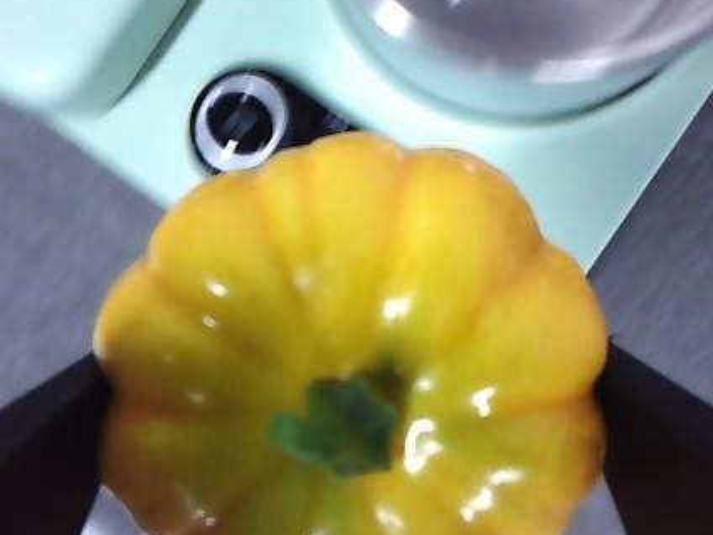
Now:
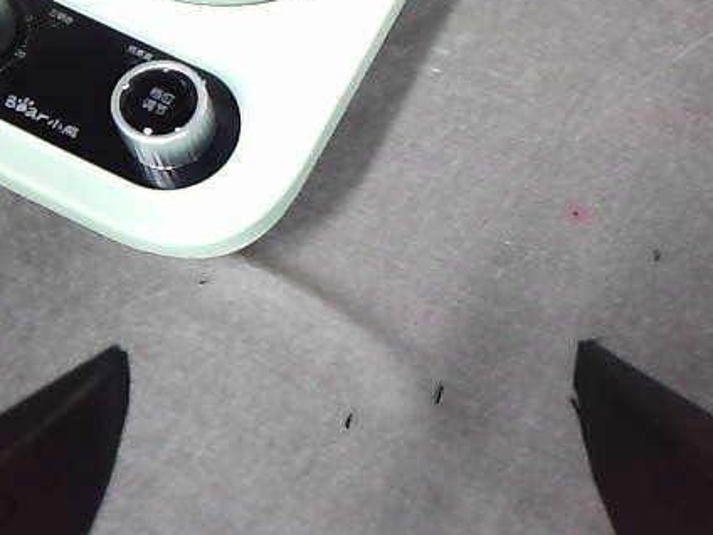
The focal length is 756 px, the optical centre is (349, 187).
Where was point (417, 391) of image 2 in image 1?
hidden
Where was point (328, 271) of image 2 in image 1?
hidden
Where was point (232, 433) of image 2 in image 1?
hidden
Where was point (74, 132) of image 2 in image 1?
hidden
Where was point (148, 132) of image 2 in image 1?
hidden
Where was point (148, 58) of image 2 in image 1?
hidden
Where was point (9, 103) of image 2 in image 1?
hidden
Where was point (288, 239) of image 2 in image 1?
hidden
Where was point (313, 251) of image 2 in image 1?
hidden
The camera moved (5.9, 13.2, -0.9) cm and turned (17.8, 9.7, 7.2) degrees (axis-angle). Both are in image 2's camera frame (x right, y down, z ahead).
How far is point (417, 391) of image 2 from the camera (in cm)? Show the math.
In image 1: hidden, so can't triangulate
Depth by eye ≈ 29.9 cm
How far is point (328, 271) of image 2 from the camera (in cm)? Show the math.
In image 1: hidden, so can't triangulate
Depth by eye ≈ 31.6 cm
